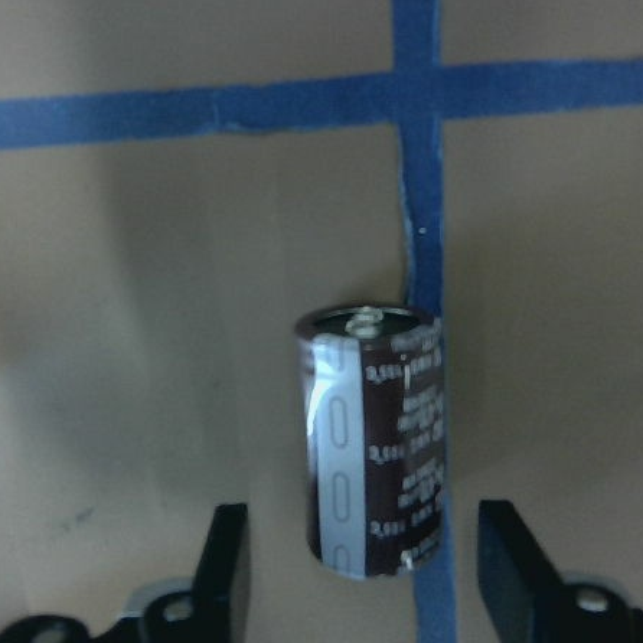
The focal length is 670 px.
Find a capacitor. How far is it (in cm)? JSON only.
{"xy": [371, 358], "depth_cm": 12.3}
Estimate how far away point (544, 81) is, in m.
0.144
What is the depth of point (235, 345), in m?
0.153
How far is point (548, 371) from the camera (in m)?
0.161
